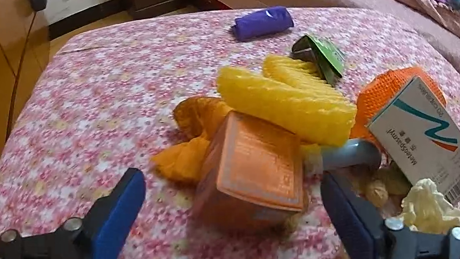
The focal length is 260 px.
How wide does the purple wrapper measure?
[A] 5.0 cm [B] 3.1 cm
[B]
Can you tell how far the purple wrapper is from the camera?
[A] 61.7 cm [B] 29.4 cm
[B]
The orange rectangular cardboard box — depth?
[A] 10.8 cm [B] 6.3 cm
[A]
